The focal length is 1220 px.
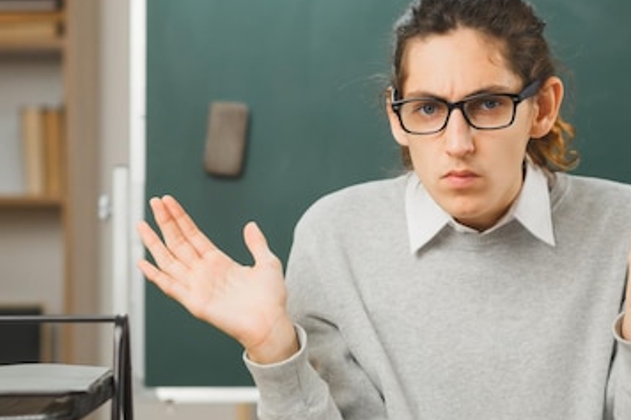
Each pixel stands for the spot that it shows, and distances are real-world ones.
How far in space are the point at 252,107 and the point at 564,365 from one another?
1.16 meters

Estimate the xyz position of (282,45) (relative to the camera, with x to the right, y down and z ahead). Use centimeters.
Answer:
(-7, -35, 260)

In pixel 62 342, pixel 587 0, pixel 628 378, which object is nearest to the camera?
pixel 628 378

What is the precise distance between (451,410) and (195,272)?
498 millimetres

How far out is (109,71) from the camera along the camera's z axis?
3.24 m

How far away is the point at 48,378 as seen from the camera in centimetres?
107

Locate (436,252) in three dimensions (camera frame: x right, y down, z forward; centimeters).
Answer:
(17, 6, 171)

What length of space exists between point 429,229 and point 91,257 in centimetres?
169

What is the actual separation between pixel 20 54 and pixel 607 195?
6.62 feet

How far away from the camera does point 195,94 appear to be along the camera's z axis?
260 centimetres

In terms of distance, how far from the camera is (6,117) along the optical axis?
3326 mm

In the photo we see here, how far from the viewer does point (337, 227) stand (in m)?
1.74

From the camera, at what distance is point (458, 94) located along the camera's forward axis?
1.53 meters

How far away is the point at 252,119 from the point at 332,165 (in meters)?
0.20

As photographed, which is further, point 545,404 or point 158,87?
point 158,87

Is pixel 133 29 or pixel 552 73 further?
pixel 133 29

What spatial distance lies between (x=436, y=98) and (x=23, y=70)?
204 cm

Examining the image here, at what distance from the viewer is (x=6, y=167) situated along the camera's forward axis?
3319 millimetres

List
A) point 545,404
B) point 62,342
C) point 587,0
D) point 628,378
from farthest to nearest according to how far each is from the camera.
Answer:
1. point 62,342
2. point 587,0
3. point 545,404
4. point 628,378

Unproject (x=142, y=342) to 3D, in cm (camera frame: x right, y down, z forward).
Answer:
(-37, 28, 259)

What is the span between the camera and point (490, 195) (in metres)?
1.59

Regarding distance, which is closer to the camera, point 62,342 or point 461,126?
point 461,126

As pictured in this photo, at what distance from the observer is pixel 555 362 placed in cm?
163
